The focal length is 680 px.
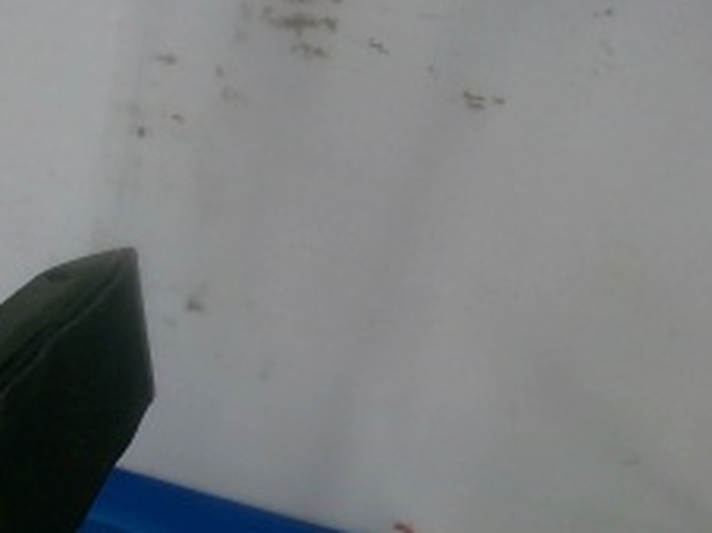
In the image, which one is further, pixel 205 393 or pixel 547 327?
pixel 205 393

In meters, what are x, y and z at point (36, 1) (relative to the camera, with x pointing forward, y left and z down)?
(0.282, 0.132, -0.109)

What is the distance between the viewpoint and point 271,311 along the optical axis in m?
0.293

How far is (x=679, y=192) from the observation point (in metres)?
0.266

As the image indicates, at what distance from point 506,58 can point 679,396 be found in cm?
15.7

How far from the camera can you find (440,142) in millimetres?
273

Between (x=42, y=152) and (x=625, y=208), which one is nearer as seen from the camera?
(x=625, y=208)

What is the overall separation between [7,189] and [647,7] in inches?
10.77

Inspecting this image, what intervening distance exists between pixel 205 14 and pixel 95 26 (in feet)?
0.153

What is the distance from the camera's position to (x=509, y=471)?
29.3cm

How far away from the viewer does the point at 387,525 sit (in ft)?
0.997

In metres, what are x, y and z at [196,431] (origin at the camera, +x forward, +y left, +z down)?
(0.306, 0.071, 0.073)

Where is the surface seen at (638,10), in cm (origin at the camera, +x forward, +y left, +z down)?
(25.7, -10.9, -9.9)

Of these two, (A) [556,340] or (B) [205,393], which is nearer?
(A) [556,340]

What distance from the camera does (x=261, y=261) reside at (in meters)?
0.290

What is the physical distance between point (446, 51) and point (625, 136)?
7.8cm

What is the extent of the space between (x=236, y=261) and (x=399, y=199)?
0.074 meters

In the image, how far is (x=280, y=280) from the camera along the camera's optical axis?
11.43 inches

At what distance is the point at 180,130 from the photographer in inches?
11.19

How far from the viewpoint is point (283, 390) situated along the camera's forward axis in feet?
0.979

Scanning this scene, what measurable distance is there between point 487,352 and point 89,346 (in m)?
0.225
